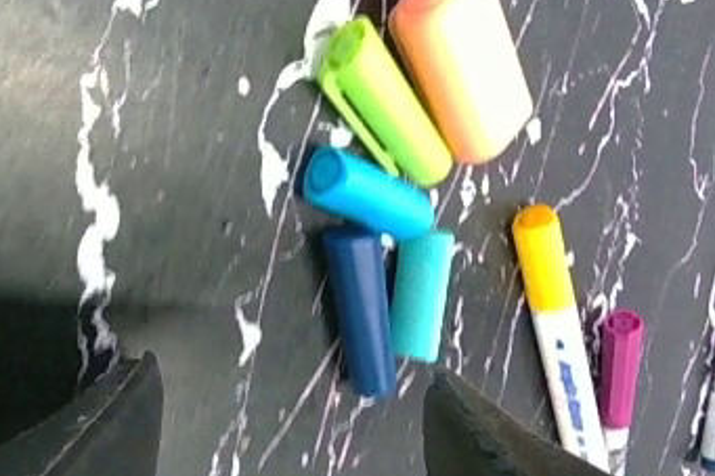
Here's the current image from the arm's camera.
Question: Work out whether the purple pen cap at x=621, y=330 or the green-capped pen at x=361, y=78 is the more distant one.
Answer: the purple pen cap

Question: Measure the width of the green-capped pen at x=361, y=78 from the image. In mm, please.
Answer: 14 mm

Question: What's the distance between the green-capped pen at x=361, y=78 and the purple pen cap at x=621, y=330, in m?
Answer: 0.16 m

